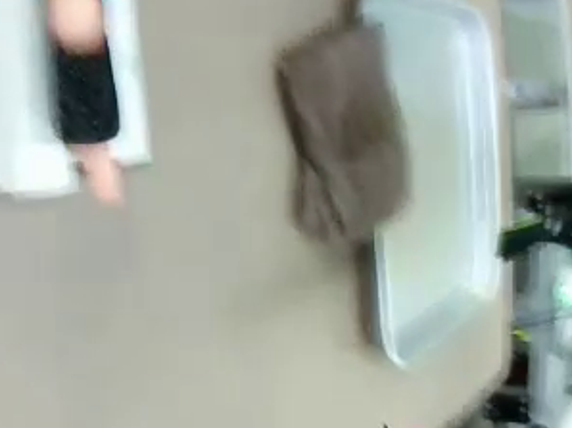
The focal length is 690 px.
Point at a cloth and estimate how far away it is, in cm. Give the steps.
Pixel: (342, 116)
Endpoints: (332, 30), (358, 242)
Size in the image = √((358 - 332)² + (242 - 30)²) = 214 px
True size ≈ 17.6 cm
Depth = focal length × true size / size in the image = 690 × 17.6 / 214 = 56.7 cm
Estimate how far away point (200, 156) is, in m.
0.447
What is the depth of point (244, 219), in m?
0.484
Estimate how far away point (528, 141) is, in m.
2.947
